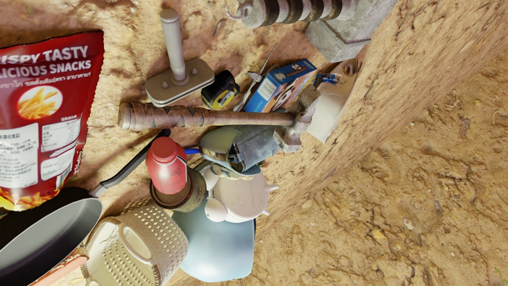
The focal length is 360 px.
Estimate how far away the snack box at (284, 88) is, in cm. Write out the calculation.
Endpoints: (244, 109), (316, 68)
Physical size ≈ 15.3 cm
Size in the image = sqrt((316 - 244)^2 + (109 - 68)^2) = 83 px
Distance from the camera = focal length * physical size / size in the image = 360 * 15.3 / 83 = 66.4 cm
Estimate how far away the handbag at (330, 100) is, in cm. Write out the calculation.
Endpoints: (356, 57), (320, 141)
Physical size ≈ 21.9 cm
Size in the image = sqrt((356 - 320)^2 + (141 - 57)^2) = 91 px
Distance from the camera = focal length * physical size / size in the image = 360 * 21.9 / 91 = 86.6 cm
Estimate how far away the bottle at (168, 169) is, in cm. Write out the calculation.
Endpoints: (166, 136), (166, 194)
Physical size ≈ 9.2 cm
Size in the image = 194 - 136 = 58 px
Distance from the camera = focal length * physical size / size in the image = 360 * 9.2 / 58 = 57.1 cm
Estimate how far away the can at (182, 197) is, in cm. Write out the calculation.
Endpoints: (149, 190), (206, 190)
Physical size ≈ 11.1 cm
Size in the image = 206 - 149 = 57 px
Distance from the camera = focal length * physical size / size in the image = 360 * 11.1 / 57 = 70.1 cm
